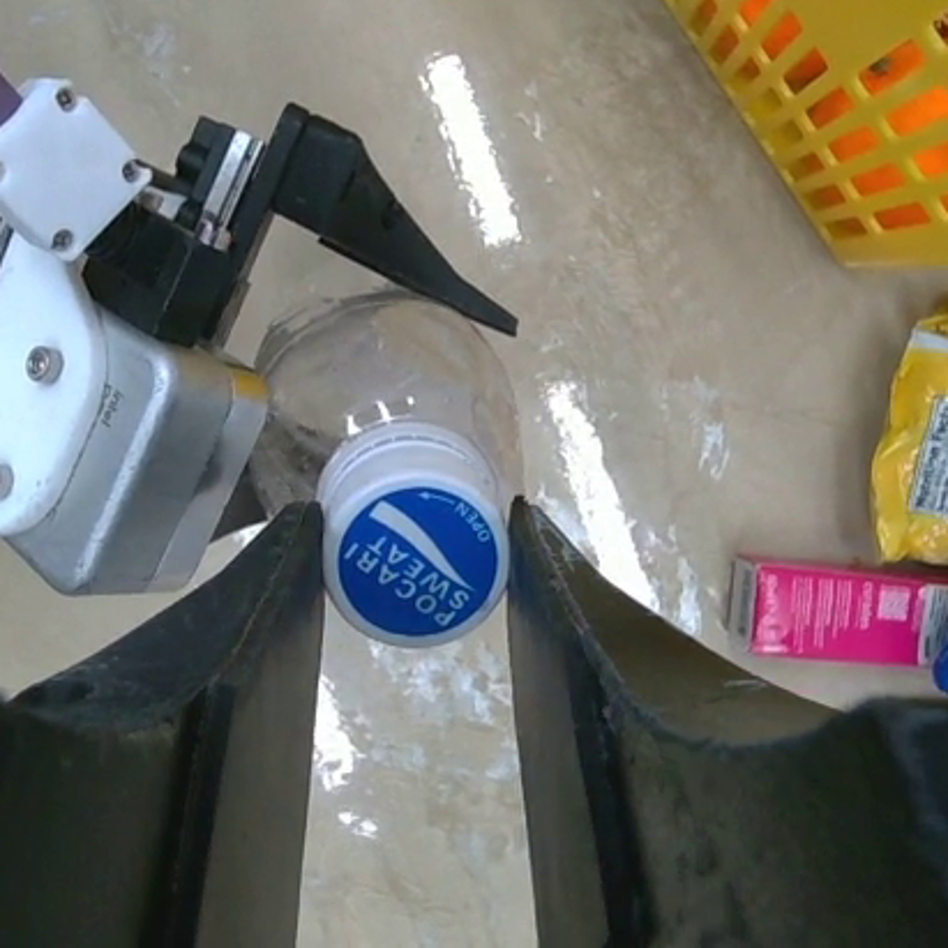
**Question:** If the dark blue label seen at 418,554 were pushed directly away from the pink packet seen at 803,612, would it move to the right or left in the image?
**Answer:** left

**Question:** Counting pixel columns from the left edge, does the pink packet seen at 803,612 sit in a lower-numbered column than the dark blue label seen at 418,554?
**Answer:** no

